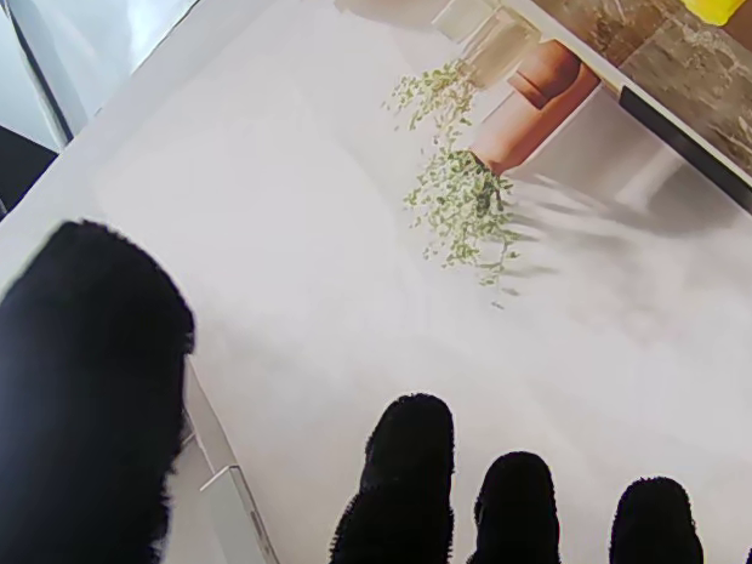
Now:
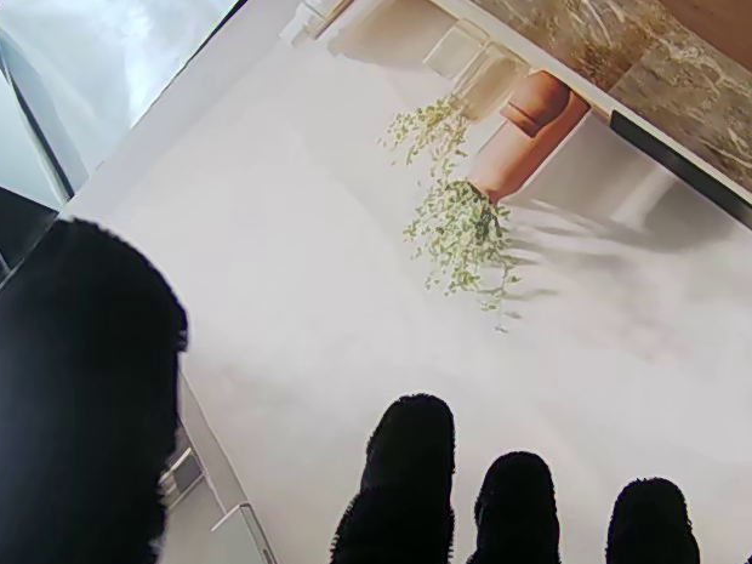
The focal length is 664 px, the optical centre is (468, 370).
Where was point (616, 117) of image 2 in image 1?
[626, 93]
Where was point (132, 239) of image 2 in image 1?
[129, 191]
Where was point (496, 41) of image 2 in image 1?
[507, 6]
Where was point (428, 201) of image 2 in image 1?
[430, 170]
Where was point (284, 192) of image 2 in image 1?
[284, 151]
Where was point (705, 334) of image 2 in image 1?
[702, 322]
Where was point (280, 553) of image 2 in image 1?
[267, 516]
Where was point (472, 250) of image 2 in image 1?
[472, 222]
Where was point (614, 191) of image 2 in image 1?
[619, 169]
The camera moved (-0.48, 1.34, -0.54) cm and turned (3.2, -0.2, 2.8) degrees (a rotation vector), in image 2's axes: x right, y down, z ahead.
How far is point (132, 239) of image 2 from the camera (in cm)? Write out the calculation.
Match in image 1: (129, 191)
Lens distortion: small
With the camera's turn undone = (129, 191) rotated by (-3.2, 0.2, -2.8) degrees = (129, 247)
Disparity in y = 247 - 239 = 8 px, too small to triangulate
Depth ~ 114.1 cm
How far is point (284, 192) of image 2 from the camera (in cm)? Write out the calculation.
Match in image 1: (284, 151)
Lens distortion: small
With the camera's turn undone = (284, 151) rotated by (-3.2, 0.2, -2.8) degrees = (280, 201)
Disparity in y = 201 - 192 = 9 px, too small to triangulate
Depth ~ 101.0 cm
